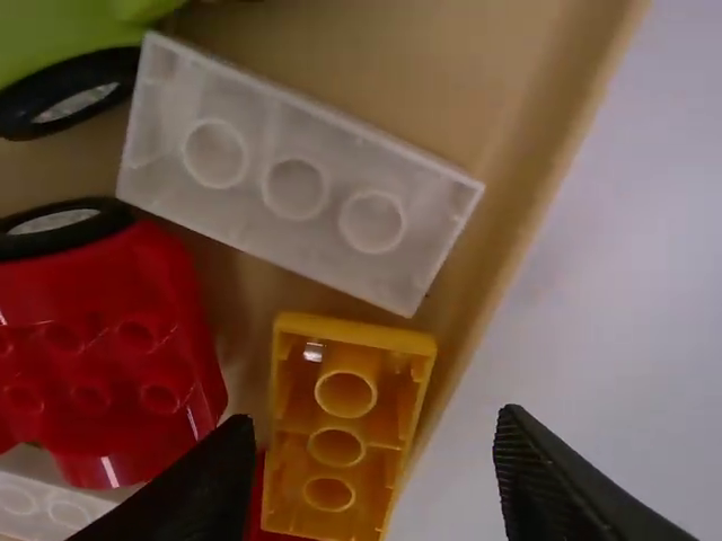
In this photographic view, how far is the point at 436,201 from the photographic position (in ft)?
0.274

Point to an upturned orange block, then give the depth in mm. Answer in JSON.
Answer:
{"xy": [335, 448], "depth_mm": 106}

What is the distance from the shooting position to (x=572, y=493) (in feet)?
0.197

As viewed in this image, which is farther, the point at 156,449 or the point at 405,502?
the point at 405,502

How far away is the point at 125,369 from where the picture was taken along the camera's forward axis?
0.091 meters

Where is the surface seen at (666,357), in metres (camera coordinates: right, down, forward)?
(0.077, 0.022, 0.114)

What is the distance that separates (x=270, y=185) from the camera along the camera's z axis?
84mm

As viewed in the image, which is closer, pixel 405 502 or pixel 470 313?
pixel 470 313

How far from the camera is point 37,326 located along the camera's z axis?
3.36 inches

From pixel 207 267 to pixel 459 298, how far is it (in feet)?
0.198

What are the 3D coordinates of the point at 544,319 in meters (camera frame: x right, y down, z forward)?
(0.044, 0.011, 0.112)

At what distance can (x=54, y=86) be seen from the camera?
2.69 inches

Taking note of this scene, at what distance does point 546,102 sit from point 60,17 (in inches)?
3.24

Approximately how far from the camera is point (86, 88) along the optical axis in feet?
0.234

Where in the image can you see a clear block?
(297, 186)

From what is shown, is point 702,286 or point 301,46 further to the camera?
point 702,286

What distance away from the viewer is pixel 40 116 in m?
0.072

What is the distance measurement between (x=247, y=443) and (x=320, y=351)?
0.025 meters

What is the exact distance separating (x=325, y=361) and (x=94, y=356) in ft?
0.155
